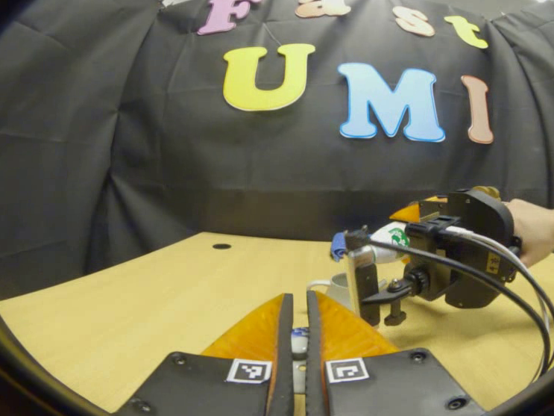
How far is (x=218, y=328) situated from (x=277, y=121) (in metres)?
0.688

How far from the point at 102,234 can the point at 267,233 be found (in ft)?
2.322

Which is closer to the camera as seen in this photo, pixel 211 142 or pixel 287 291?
pixel 287 291

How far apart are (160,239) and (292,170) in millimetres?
595

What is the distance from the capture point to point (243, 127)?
0.758 metres

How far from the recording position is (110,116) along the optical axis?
752 millimetres

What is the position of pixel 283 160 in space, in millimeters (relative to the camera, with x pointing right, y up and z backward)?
(21, 174, -750)

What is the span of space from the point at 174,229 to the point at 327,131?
695mm

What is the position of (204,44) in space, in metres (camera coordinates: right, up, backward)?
(-0.333, 0.783, -0.760)

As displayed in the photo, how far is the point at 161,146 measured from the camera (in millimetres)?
802

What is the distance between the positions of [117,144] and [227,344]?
41.54 inches

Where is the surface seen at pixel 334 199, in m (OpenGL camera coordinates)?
(0.183, 0.029, -0.744)

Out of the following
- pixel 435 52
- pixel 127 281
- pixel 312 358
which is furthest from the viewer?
pixel 435 52

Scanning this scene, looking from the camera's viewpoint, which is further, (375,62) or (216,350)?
(375,62)

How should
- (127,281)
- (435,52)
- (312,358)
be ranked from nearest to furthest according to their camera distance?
(312,358) → (127,281) → (435,52)

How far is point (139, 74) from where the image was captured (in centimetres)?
78.5

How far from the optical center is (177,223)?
2.844 ft

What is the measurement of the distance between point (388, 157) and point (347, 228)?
11.68 inches

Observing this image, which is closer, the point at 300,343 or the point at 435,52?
the point at 300,343

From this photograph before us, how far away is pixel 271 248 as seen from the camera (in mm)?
715

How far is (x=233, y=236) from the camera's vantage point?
2.779 ft

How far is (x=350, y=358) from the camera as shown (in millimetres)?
71

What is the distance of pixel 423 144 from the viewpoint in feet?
2.171
